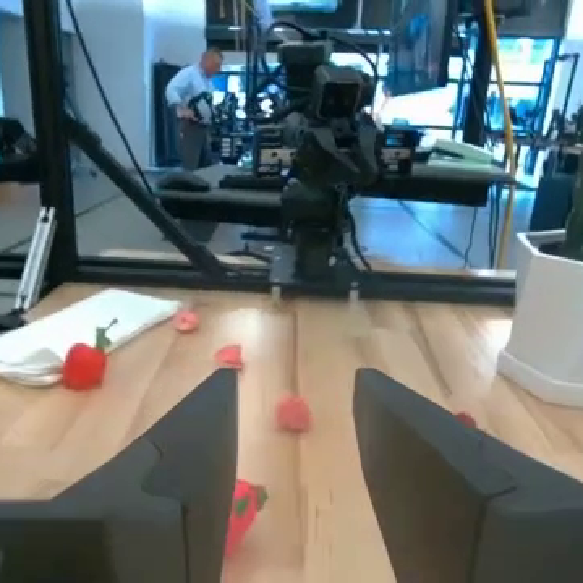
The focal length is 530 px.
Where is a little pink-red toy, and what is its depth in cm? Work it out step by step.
Location: (251, 494)
Endpoints: (237, 547), (253, 484)
Size in the image = √((253 - 237)² + (547 - 484)²) = 65 px
Real size ≈ 3.6 cm
Distance from the camera = focal length × real size / size in the image = 530 × 3.6 / 65 = 29.4 cm
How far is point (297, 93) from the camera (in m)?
0.610
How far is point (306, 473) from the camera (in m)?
0.383
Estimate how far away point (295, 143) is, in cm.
57.8
